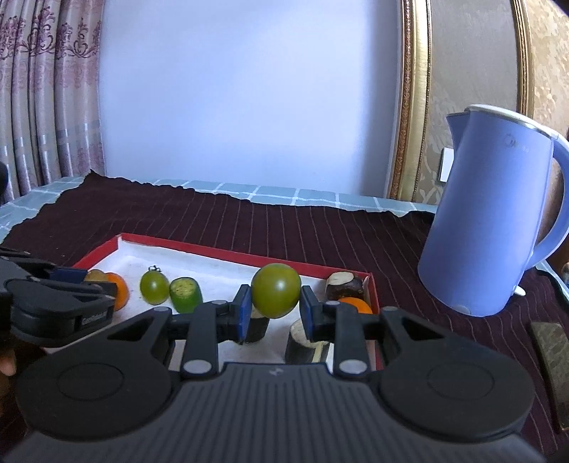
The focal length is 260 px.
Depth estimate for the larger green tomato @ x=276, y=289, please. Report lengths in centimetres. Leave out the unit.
13
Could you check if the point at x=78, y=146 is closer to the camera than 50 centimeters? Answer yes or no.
No.
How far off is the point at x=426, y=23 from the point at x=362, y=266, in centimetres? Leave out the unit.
62
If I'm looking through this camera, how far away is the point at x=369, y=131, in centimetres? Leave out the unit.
69
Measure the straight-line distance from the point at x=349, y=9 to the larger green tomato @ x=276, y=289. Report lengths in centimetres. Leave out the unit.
80
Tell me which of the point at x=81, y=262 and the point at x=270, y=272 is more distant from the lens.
point at x=81, y=262
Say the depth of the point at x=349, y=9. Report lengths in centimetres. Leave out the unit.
55
